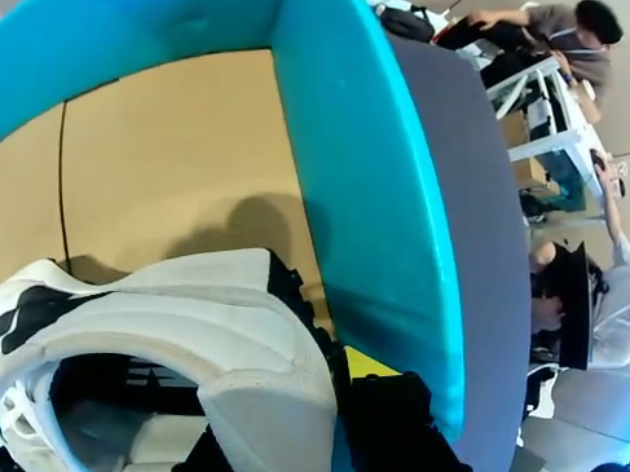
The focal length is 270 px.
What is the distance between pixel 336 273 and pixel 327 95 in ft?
0.37

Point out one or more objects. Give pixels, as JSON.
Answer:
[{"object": "white shoe", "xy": [177, 332]}]

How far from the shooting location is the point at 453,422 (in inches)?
3.45

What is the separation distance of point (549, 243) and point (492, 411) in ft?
2.81

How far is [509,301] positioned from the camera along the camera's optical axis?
29.1 cm

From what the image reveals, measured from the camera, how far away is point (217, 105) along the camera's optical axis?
0.20 m

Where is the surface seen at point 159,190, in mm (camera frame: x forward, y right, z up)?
(182, -118, 36)

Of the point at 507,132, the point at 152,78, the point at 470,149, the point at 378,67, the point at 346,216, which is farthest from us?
the point at 507,132

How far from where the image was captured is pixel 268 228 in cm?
20.5

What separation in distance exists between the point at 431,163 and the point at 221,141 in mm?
166

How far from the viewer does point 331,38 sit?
11.2 cm

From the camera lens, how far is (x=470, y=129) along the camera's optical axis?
0.946ft

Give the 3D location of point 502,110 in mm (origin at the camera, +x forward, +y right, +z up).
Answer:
(859, 782, 543)

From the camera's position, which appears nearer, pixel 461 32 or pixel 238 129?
pixel 238 129

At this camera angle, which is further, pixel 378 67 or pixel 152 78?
pixel 152 78

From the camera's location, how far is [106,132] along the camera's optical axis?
0.550 feet

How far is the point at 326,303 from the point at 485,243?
211 mm

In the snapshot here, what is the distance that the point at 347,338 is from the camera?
18.9 cm
